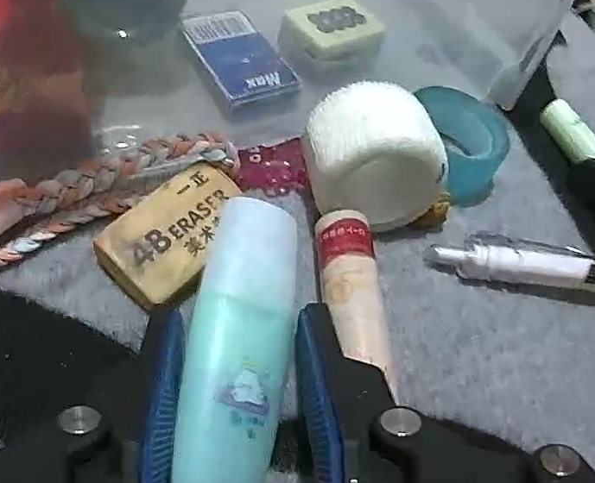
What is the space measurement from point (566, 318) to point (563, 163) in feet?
0.25

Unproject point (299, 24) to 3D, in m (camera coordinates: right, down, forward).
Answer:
(0.001, -0.055, 0.126)

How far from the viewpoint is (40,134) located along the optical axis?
118mm

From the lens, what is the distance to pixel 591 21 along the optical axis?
4.200 ft

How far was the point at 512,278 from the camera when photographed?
0.15 metres

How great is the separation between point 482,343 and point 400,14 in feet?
0.31

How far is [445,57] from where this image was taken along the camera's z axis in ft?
0.55

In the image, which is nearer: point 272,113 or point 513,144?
point 272,113

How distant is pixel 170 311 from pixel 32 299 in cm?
4.0

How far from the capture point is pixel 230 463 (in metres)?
0.10

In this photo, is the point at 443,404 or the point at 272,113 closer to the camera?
the point at 443,404

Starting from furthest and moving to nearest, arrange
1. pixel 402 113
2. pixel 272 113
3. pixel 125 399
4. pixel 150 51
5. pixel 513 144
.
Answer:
1. pixel 513 144
2. pixel 272 113
3. pixel 402 113
4. pixel 150 51
5. pixel 125 399

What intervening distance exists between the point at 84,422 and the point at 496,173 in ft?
0.53

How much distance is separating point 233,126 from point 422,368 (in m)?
0.09

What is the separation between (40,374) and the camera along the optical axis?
11.1cm

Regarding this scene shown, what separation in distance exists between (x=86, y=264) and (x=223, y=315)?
0.04 metres

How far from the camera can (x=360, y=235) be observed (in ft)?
0.45

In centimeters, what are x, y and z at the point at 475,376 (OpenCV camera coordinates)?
(4.9, 3.7, 13.6)

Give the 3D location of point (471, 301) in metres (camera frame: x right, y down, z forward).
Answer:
(0.051, 0.018, 0.150)

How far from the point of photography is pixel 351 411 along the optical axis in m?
0.09

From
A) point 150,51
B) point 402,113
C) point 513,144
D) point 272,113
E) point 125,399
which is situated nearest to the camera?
point 125,399

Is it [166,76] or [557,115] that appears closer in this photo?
[166,76]

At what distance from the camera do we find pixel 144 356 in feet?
0.32
